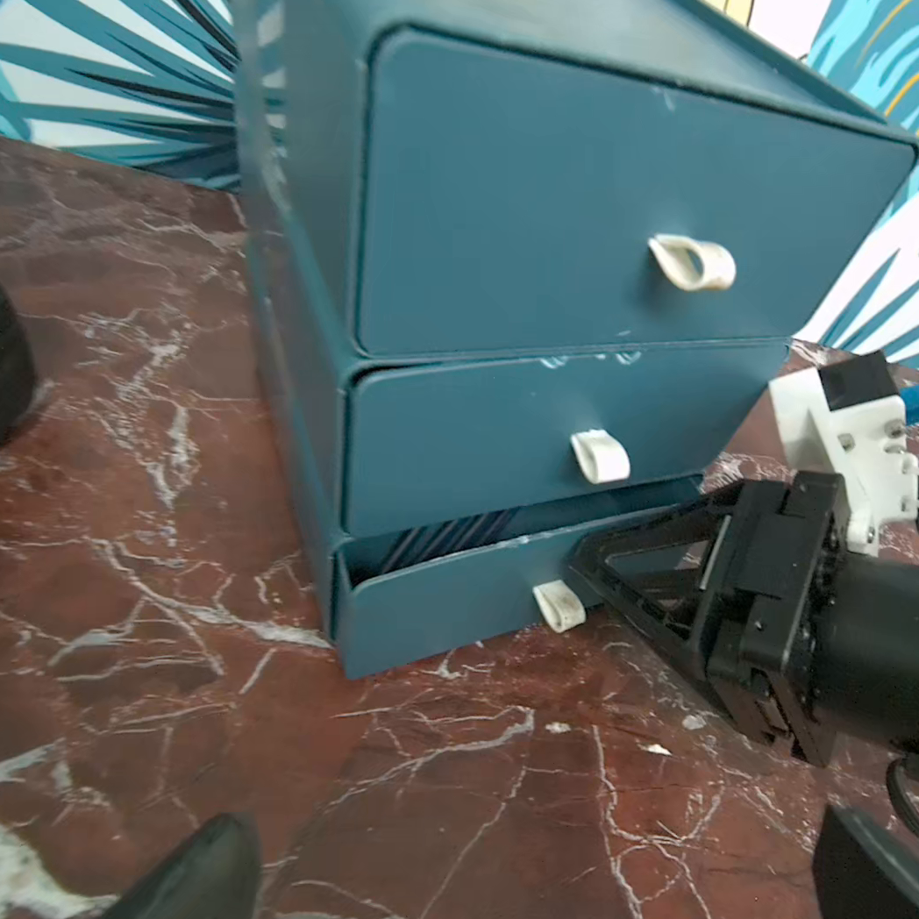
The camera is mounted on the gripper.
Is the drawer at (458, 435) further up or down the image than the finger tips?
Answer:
The drawer at (458, 435) is further up in the image.
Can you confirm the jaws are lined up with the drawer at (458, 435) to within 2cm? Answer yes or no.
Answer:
No.
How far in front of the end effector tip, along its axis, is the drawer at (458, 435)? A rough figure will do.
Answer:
Close to 0.12m.
